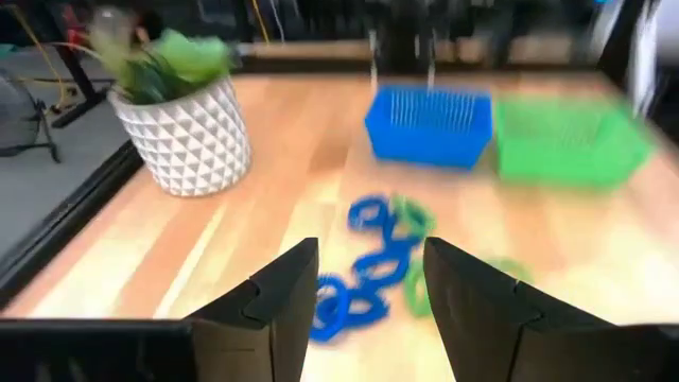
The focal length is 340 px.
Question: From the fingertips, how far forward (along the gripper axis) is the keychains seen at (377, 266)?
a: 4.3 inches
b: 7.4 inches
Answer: b

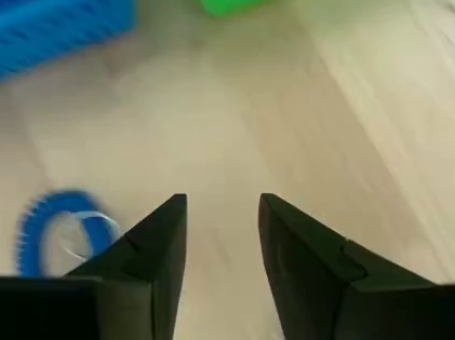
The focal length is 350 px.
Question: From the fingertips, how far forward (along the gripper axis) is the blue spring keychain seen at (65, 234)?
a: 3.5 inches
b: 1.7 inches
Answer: b

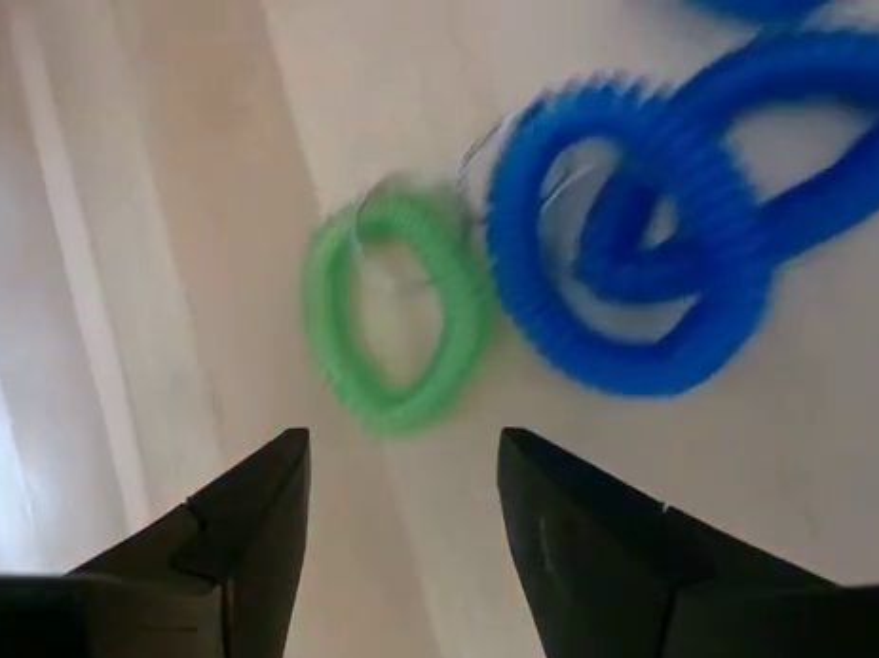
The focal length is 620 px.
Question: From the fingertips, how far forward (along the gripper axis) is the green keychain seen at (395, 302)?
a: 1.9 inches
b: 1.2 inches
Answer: a

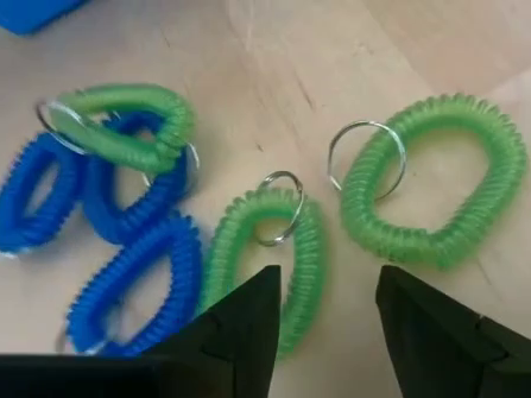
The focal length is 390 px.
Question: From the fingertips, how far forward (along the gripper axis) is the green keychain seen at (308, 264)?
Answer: 0.3 inches

